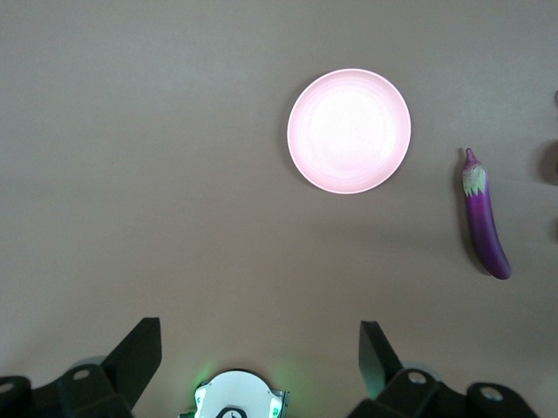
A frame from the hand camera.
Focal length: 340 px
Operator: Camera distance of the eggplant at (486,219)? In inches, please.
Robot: approximately 22.3 inches
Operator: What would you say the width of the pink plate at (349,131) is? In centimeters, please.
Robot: approximately 20.0 centimeters
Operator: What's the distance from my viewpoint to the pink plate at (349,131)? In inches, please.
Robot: approximately 22.2 inches
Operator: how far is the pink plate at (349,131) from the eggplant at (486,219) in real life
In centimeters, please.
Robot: approximately 27.5 centimeters
